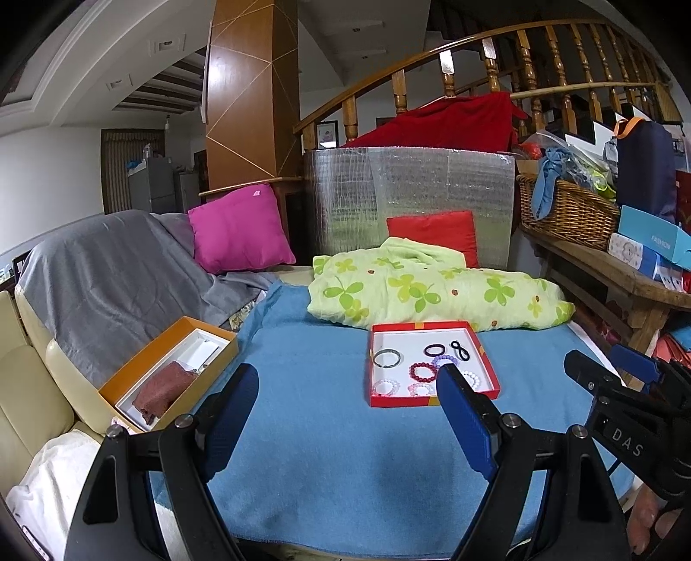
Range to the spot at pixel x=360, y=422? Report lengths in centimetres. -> 44.9 centimetres
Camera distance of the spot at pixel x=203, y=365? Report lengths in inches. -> 23.3 inches
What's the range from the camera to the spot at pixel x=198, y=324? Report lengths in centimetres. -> 67.7 centimetres
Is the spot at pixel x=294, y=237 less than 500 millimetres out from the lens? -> No
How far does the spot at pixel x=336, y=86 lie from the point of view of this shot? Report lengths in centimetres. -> 353.5 centimetres
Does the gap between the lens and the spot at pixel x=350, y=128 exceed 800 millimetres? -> Yes
